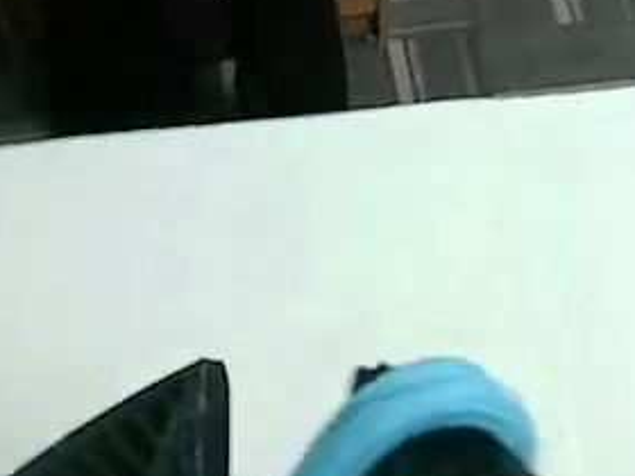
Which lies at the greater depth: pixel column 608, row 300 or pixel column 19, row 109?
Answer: pixel column 19, row 109
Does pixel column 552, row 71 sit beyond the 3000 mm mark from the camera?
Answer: No
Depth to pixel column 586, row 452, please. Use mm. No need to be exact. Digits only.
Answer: 396
